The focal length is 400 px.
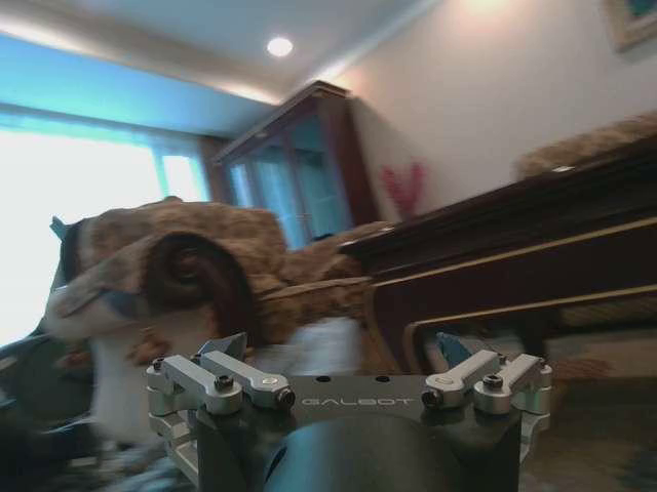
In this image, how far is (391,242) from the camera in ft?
2.607

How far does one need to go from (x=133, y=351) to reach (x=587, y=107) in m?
2.691

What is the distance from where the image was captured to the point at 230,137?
4.453 m

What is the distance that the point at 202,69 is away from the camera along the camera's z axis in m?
3.296

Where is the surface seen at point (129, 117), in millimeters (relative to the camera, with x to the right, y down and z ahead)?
(-1737, -1185, 3582)

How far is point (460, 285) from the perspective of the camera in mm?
733

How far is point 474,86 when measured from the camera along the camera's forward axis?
279.3cm

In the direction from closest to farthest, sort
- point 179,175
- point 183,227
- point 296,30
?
point 183,227, point 296,30, point 179,175

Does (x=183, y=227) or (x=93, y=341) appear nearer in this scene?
(x=93, y=341)

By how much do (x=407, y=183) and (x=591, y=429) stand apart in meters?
2.387

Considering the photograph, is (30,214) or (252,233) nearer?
(252,233)

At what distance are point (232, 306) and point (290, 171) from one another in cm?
248.4

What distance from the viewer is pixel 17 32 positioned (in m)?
2.370

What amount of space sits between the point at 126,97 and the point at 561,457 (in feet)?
11.858

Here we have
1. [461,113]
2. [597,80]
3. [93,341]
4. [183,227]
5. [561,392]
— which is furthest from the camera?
[461,113]

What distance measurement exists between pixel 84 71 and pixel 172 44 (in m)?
0.673

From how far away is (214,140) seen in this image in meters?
4.348

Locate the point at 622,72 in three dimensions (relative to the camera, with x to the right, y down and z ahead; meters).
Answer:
(1.686, -0.999, 2.242)

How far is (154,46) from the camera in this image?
3.012m

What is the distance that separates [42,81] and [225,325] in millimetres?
2821

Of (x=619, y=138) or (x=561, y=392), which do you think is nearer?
(x=561, y=392)

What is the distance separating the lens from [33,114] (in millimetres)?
3178

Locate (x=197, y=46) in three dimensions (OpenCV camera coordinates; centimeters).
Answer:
(-99.3, -160.1, 314.8)
